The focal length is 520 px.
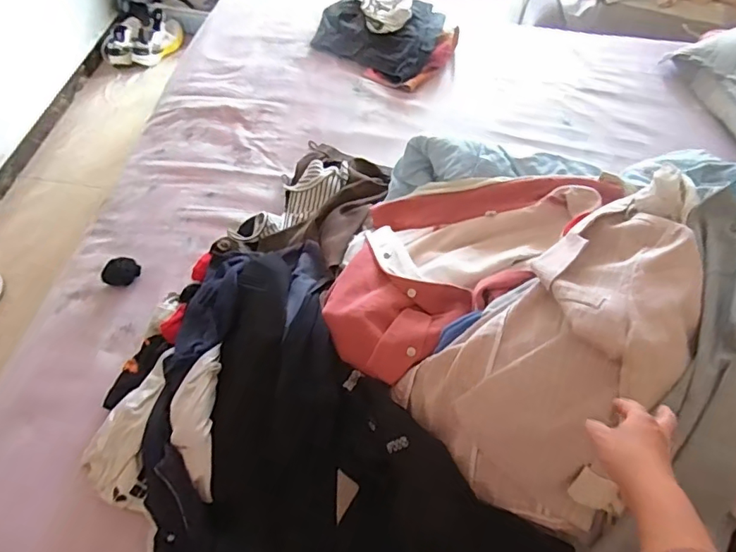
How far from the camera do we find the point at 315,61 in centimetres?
147.7

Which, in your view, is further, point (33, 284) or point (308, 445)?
point (33, 284)

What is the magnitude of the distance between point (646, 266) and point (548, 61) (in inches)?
40.85

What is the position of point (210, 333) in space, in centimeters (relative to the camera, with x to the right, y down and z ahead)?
(-27.7, 10.2, 91.2)

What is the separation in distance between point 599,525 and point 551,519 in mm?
68

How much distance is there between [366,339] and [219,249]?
38.2 centimetres

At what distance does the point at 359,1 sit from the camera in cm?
151.7

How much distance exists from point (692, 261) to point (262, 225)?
76.5 cm

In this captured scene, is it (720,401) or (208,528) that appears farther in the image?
(208,528)

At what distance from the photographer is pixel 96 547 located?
2.695 feet

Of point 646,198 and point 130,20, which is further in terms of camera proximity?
point 130,20

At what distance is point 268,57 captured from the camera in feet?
4.828

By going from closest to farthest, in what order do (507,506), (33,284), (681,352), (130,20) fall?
(681,352) < (507,506) < (33,284) < (130,20)

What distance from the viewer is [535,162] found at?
1008 mm

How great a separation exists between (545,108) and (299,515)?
46.22 inches

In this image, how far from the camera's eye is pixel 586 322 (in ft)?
2.282

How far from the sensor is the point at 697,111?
1380mm

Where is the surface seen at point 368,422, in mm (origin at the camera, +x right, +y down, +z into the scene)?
(1, 235, 831)

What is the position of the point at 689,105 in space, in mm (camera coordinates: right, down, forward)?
(868, -461, 1395)

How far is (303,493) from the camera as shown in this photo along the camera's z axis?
2.644ft

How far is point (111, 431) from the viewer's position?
0.879 m

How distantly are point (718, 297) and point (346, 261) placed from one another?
596mm

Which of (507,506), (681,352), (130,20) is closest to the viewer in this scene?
(681,352)
